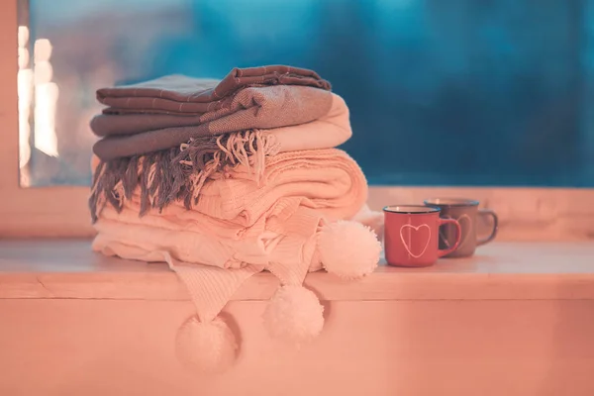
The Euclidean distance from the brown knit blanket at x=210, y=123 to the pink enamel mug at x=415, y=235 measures 1 foot.
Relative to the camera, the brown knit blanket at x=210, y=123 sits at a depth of 5 feet.
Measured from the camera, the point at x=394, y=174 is 6 feet away.
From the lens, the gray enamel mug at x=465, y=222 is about 5 feet away.
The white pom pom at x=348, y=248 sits 5 feet from the camera.
